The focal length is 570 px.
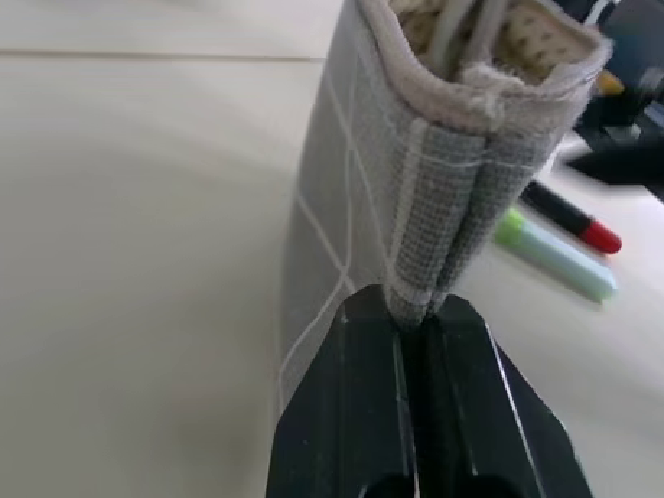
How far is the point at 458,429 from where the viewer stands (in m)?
0.06

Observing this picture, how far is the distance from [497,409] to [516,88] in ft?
0.12

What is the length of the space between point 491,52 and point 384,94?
0.06 meters

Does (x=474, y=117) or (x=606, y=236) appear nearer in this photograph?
(x=474, y=117)

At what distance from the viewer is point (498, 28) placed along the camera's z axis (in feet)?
0.38

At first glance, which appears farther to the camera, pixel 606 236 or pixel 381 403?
pixel 606 236

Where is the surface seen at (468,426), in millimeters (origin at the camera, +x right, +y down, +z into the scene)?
(15, 19, 60)

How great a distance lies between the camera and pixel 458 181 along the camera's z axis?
0.211 feet

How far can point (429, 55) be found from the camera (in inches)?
4.88

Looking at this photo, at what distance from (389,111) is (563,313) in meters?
0.27

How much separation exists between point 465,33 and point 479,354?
3.11 inches

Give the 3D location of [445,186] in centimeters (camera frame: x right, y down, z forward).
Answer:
(1.3, -0.7, 6.5)

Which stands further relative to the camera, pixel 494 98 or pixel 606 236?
pixel 606 236

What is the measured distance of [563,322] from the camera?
30.1 centimetres

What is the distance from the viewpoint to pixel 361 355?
0.07m

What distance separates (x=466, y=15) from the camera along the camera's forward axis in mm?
118

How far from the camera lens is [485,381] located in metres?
0.07

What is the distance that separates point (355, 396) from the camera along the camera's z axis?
6.2 centimetres

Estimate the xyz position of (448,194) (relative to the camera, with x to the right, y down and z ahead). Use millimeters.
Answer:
(13, -6, 65)

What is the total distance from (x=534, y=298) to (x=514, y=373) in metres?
0.26

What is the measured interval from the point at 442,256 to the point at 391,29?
32 mm
